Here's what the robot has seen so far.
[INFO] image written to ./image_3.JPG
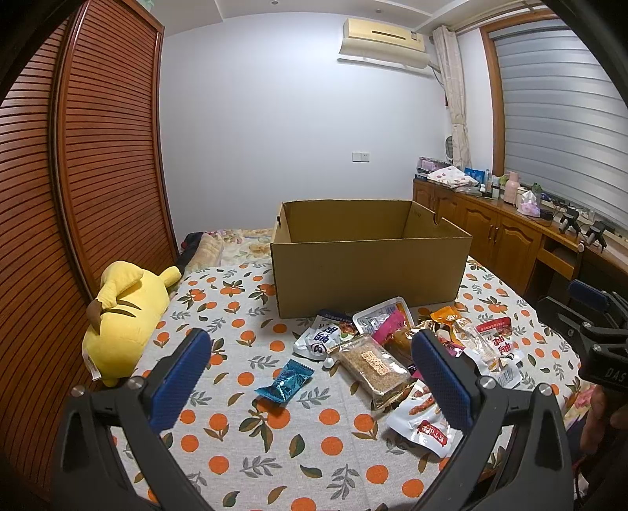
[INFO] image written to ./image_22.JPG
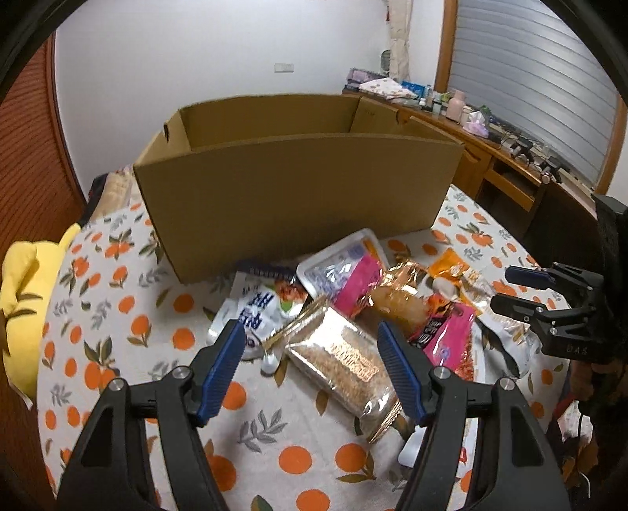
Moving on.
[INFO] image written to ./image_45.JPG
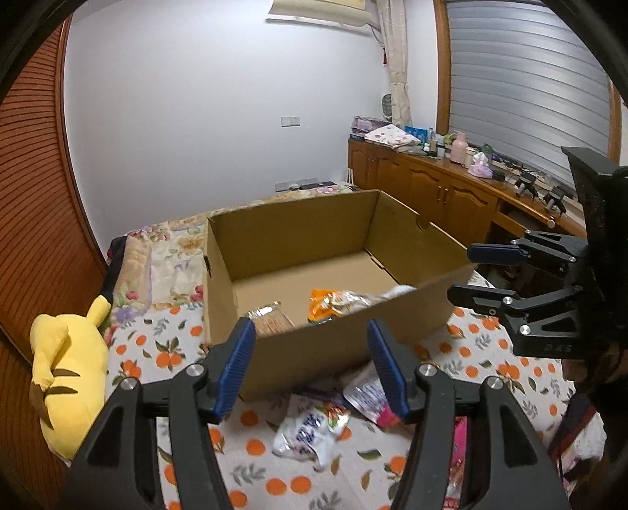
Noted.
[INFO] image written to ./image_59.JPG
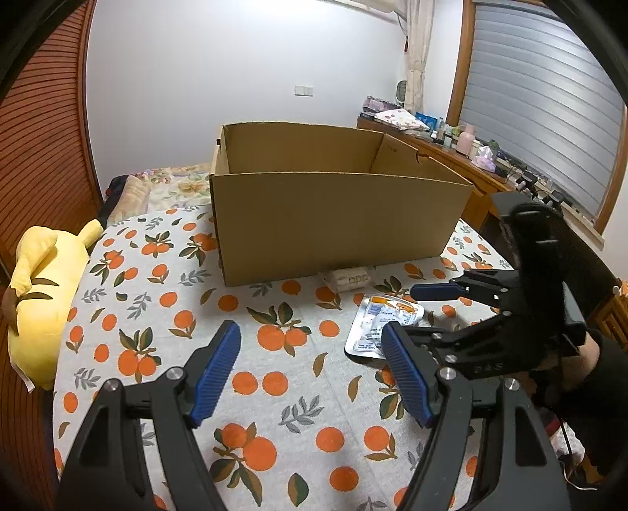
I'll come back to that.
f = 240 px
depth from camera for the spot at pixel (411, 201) 0.231 meters
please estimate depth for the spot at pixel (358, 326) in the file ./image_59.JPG 0.215 meters
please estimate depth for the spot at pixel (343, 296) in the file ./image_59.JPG 0.249 meters
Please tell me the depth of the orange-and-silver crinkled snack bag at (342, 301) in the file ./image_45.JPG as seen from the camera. 0.335 meters
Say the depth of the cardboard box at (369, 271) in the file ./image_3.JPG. 0.322 meters
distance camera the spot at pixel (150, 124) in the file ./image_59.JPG 1.360 meters
